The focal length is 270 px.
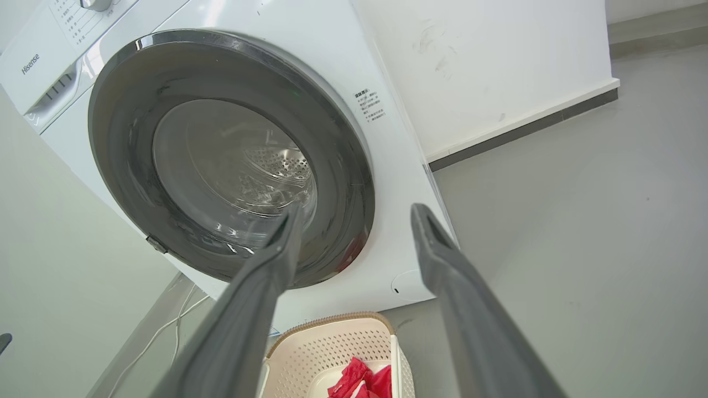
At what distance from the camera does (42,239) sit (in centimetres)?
94.3

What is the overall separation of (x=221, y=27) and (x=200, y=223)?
38.3 cm

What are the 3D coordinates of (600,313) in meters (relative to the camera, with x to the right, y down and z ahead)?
(0.462, 0.216, 0.485)

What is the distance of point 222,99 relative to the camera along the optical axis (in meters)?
0.392

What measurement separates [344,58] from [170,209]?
0.446 meters

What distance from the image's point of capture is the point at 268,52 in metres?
0.322

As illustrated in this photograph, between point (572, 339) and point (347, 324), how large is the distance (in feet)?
1.383

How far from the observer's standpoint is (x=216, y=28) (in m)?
0.363

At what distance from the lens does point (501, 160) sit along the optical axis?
96.1 cm

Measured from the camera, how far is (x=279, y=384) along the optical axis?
57.8 cm

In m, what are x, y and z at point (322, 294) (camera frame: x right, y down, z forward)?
(-0.068, 0.234, 0.659)

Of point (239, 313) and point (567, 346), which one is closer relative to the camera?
point (239, 313)

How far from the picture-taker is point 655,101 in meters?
0.800

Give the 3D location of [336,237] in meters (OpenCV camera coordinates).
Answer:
(-0.025, 0.070, 0.478)

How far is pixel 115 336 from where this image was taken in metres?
1.069

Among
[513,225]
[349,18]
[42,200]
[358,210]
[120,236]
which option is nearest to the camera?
[349,18]

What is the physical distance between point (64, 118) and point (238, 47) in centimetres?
39.4

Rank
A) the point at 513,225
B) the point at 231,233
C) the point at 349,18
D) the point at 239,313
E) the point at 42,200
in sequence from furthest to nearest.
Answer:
the point at 42,200
the point at 513,225
the point at 231,233
the point at 349,18
the point at 239,313

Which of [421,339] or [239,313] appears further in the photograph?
[421,339]

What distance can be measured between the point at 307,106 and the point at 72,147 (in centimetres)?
47.8

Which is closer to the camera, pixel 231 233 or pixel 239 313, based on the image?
pixel 239 313

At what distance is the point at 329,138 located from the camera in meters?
0.378

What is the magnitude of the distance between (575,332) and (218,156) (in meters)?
0.746
